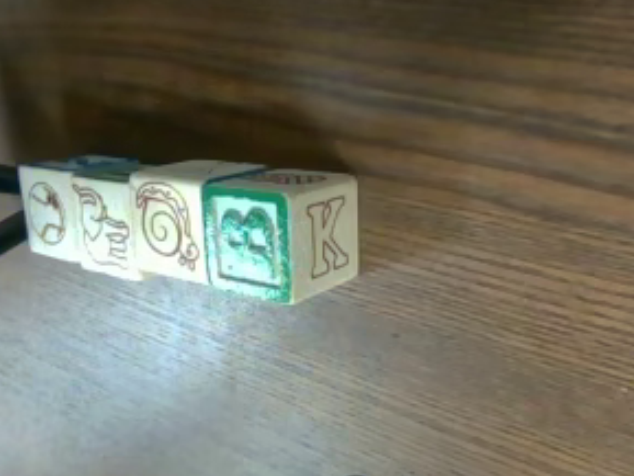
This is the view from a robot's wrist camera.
the spot at 73,352 vs the spot at 369,198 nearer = the spot at 369,198
the spot at 477,303 vs the spot at 244,12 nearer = the spot at 477,303
the spot at 321,474 vs the spot at 126,413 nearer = the spot at 321,474
